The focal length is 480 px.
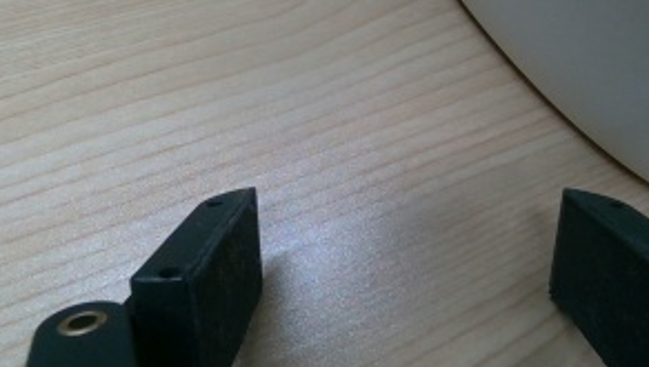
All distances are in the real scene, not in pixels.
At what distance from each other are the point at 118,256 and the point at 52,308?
0.055ft

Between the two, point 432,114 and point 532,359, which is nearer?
point 532,359

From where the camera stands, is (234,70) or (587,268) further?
(234,70)

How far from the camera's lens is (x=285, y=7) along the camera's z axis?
0.506 feet

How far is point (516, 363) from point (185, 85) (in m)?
0.110

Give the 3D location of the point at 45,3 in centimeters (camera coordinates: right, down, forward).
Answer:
(-8.8, -5.7, 16.1)

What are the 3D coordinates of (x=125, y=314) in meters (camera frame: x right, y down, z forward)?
(-0.027, 0.018, 0.068)

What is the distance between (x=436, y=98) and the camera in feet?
0.432

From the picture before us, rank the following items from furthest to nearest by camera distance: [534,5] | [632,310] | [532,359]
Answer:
[534,5] → [532,359] → [632,310]

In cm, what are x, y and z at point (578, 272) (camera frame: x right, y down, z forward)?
(4.4, 1.6, 8.0)

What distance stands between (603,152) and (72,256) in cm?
13.2

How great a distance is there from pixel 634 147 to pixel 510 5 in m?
0.048

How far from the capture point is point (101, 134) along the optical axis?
132 millimetres

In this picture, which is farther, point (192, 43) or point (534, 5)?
point (192, 43)

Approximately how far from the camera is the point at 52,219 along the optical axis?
0.119 metres

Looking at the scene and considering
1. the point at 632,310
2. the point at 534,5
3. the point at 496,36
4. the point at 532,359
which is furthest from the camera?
the point at 496,36

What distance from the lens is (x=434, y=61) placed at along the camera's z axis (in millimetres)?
139

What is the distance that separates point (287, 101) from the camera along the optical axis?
134 mm

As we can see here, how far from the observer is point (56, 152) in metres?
0.130

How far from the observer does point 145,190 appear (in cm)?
12.2

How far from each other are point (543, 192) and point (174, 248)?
0.284 feet

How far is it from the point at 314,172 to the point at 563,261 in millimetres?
61

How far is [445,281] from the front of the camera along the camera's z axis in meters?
0.105
